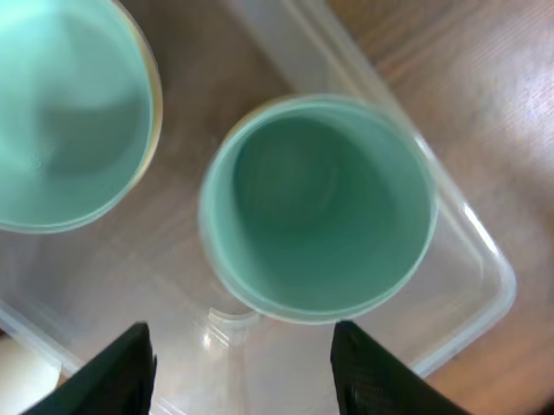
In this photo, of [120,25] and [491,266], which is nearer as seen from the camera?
[120,25]

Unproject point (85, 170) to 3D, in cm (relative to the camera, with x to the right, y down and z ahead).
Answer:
(-10.8, -2.1, 20.4)

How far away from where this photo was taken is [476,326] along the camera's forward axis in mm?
306

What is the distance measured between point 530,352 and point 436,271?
0.385 feet

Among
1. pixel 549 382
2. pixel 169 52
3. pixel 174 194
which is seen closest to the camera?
pixel 169 52

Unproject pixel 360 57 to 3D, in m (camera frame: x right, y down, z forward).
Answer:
(0.050, -0.092, 0.232)

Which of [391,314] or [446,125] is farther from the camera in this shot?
[391,314]

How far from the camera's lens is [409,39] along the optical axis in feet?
0.761

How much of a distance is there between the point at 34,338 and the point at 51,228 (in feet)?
0.516

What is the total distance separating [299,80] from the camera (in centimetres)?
23.3

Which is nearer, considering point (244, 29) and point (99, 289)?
point (244, 29)

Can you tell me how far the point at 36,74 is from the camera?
0.641 ft

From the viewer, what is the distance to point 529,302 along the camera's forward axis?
11.91 inches

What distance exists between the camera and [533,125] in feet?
0.843

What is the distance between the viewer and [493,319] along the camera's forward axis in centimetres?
30.5

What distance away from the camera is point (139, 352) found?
0.080 m

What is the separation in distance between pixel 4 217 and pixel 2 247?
102mm

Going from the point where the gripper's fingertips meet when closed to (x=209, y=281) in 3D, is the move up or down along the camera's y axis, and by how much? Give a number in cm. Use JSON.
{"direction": "down", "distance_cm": 2.1}

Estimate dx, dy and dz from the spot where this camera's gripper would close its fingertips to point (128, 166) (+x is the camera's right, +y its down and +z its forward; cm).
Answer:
(-6.8, -5.5, 9.3)

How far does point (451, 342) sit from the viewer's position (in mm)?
309

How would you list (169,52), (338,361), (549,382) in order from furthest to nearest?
1. (549,382)
2. (169,52)
3. (338,361)

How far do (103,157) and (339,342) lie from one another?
17.3cm

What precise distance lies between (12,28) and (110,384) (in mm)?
204

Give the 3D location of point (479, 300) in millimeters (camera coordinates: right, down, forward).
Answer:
(154, 71, 298)

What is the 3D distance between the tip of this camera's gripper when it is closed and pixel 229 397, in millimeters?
248

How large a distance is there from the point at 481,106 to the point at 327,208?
4.70 inches

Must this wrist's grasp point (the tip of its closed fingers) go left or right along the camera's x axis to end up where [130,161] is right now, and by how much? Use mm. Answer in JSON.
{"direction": "left", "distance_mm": 67}
